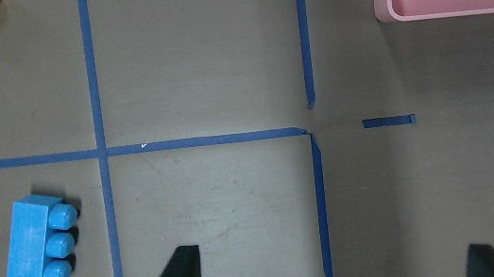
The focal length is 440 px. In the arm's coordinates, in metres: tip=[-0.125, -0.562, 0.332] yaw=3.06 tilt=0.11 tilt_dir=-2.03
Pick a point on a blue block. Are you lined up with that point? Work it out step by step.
Blue block: at (41, 255)
Where the gripper would land: (304, 141)
Offset right in the image: about -0.288 m
Offset up in the image: about -0.115 m
Image right, in the arm's axes = (cos(yaw), sin(yaw)) = (cos(3.06), sin(3.06)) = (-0.997, 0.082)
Image up, in the arm's axes = (-sin(yaw), cos(yaw)) = (-0.082, -0.997)
Move = offset right * image right + offset up * image up = -0.288 * (-0.997, 0.082) + (-0.115) * (-0.082, -0.997) = (0.297, 0.091) m
Goal = tip + move = (-0.125, -0.562) + (0.297, 0.091) = (0.172, -0.471) m
Distance to move = sqrt(0.297^2 + 0.091^2) = 0.311 m
Lined up (within 0.02 m)? 0.311 >= 0.02, so no
